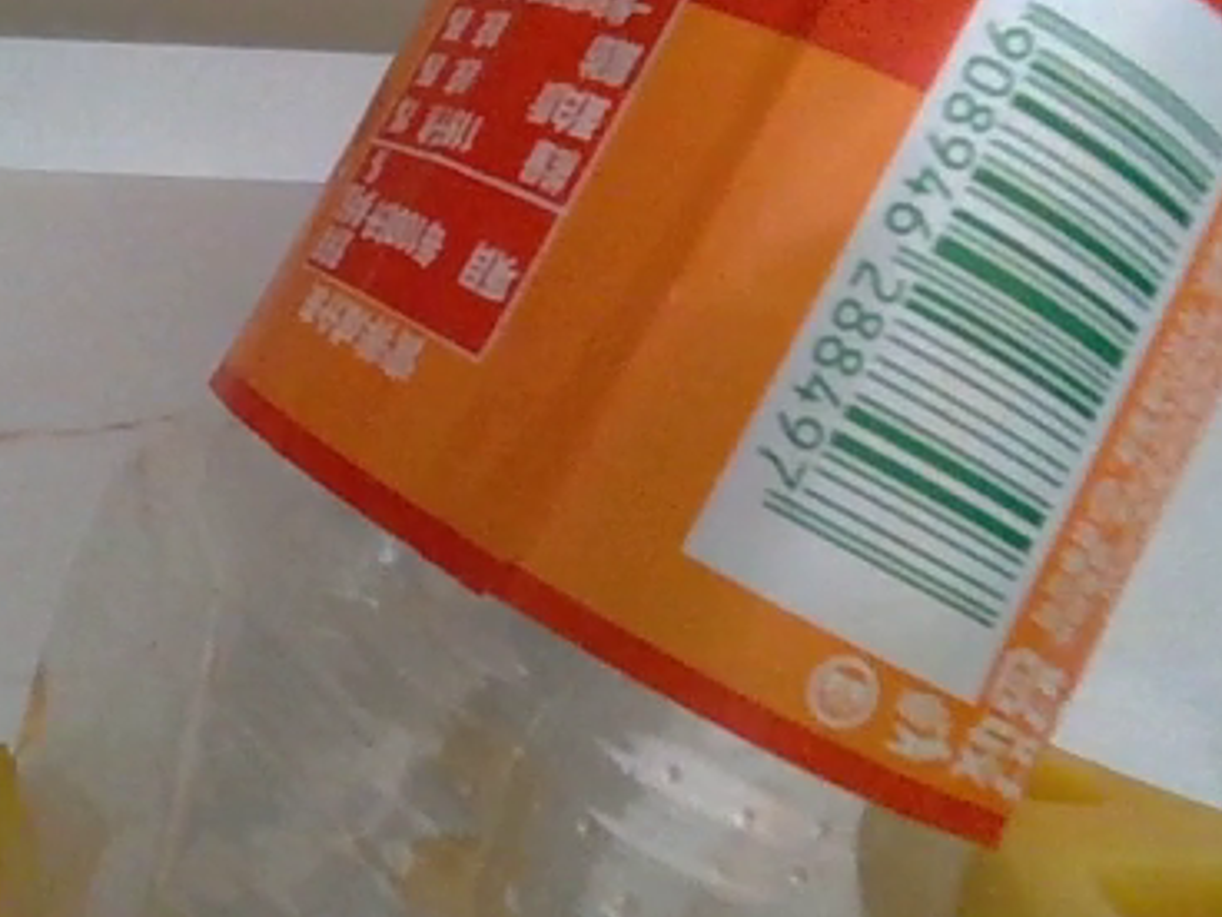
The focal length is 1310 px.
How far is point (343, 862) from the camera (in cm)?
6.8
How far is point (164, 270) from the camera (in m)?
0.128
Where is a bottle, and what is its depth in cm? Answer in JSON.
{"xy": [436, 818], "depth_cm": 6.8}
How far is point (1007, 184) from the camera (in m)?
0.068
